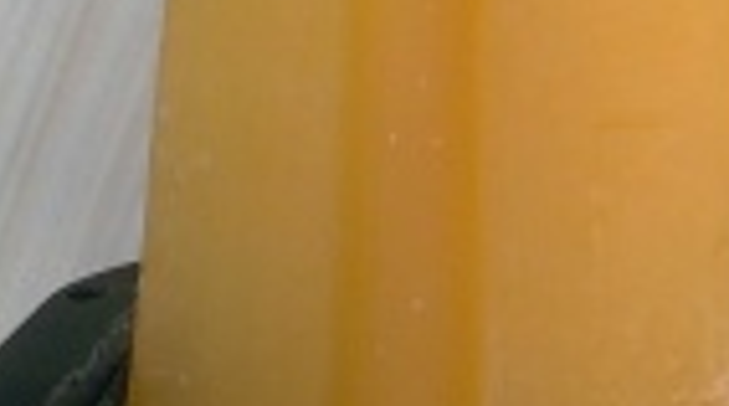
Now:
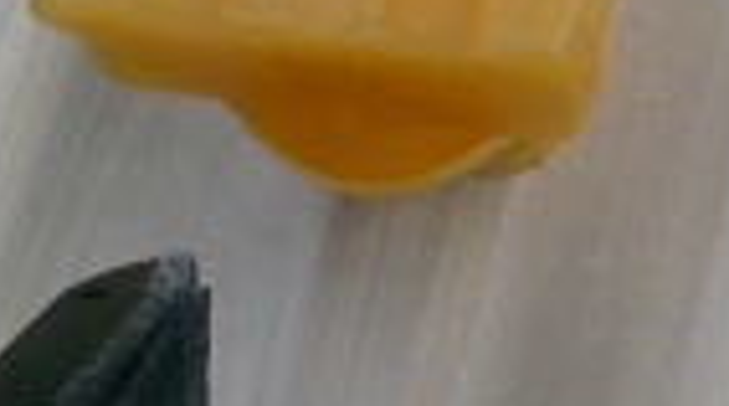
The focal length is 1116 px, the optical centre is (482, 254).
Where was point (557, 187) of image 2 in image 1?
hidden
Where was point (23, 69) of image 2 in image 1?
out of view
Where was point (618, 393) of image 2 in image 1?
out of view
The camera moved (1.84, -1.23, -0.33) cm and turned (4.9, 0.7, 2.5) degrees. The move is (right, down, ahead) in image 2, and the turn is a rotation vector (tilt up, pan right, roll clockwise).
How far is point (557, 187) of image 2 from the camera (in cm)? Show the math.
Match in image 1: hidden, so can't triangulate
Estimated depth: about 21.2 cm
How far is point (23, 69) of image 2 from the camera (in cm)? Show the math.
Match in image 1: out of view, so can't triangulate
Estimated depth: about 22.5 cm
